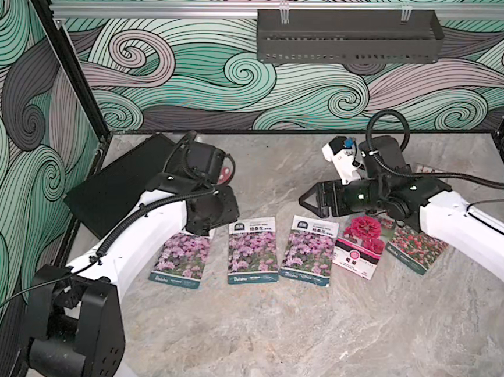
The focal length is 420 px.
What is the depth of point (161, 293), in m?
0.922
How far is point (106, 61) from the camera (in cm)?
109.3
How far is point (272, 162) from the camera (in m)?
1.168
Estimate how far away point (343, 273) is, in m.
0.952
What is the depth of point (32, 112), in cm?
94.1
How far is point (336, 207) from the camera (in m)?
0.749
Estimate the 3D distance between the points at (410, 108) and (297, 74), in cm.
35.3
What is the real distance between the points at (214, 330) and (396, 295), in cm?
39.4
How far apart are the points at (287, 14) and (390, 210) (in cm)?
53.0
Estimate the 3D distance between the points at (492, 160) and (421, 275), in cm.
44.2
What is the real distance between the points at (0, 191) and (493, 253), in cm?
87.8
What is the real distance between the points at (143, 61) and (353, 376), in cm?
89.2
